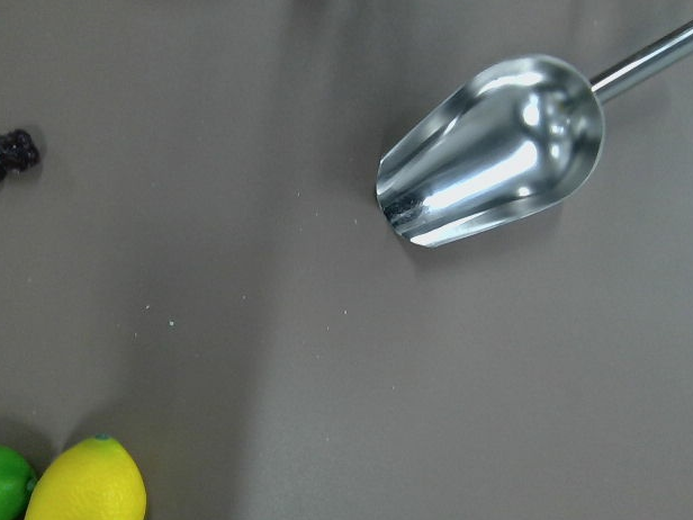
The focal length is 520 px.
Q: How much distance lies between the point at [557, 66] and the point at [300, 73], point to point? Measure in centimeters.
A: 17 cm.
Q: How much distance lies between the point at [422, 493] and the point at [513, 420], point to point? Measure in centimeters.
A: 8 cm.
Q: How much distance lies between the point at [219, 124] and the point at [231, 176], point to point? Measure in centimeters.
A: 4 cm.
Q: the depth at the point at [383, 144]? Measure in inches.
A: 14 in.
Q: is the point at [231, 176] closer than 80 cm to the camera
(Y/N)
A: Y.
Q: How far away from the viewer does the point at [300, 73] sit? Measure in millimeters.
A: 363 mm.
